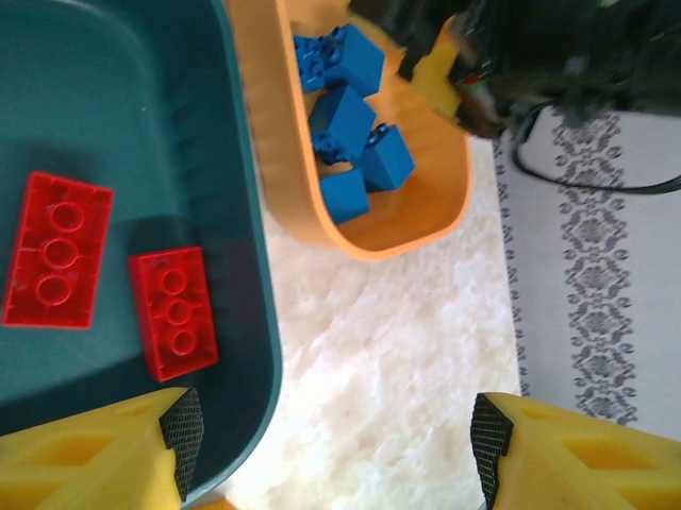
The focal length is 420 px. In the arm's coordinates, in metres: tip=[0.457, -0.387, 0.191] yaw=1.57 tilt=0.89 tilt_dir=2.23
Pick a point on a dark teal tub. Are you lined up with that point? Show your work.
Dark teal tub: at (128, 85)
Where the gripper would land if lowered straight down: (111, 332)
Gap right in the image ≈ 0.003 m
Gap up in the image ≈ 0.129 m
Image right, in the arm's axes = (cos(yaw), sin(yaw)) = (cos(1.57), sin(1.57)) = (0.001, 1.000)
Image up, in the arm's axes = (-sin(yaw), cos(yaw)) = (-1.000, 0.001)
Move = gap right × image right + gap up × image up = 0.003 × (0.001, 1.000) + 0.129 × (-1.000, 0.001) = (-0.129, 0.003) m
Target = tip + move = (0.457, -0.387) + (-0.129, 0.003) = (0.328, -0.384) m
Length of the move = √((-0.129)² + 0.003²) = 0.129 m
Lined up (within 0.02 m)? 0.129 ≥ 0.02, so no
